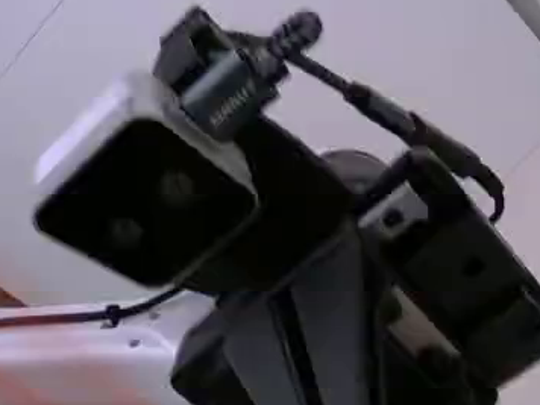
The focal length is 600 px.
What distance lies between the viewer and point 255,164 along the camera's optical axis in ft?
0.534

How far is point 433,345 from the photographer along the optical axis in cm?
15.5

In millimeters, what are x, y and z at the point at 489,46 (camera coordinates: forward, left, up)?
(819, -306, 218)

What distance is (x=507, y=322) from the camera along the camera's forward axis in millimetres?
160

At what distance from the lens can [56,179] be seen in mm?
142

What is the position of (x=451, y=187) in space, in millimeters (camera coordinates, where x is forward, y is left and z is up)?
(161, -50, 4)

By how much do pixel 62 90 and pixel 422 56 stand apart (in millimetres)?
475

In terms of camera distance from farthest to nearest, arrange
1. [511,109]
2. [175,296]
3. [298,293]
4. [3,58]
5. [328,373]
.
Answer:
[511,109]
[3,58]
[175,296]
[298,293]
[328,373]

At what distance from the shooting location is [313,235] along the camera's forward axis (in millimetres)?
175

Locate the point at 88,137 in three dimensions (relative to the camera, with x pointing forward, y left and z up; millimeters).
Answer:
(143, 41, 15)

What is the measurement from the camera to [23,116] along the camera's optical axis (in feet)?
2.628

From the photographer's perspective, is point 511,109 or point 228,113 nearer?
point 228,113

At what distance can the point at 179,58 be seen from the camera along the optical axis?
0.525 ft

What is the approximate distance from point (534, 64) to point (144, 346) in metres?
0.746

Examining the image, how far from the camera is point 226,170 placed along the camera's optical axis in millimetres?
147

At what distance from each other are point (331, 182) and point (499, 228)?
2.242 feet

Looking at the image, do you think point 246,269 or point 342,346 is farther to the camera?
point 246,269

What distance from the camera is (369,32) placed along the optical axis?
0.806 meters

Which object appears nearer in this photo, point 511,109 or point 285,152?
point 285,152

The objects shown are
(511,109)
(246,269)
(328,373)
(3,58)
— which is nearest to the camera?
(328,373)

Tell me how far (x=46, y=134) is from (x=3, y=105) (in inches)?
2.33

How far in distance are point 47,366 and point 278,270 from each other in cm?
17.5

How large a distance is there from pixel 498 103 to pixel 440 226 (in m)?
0.744
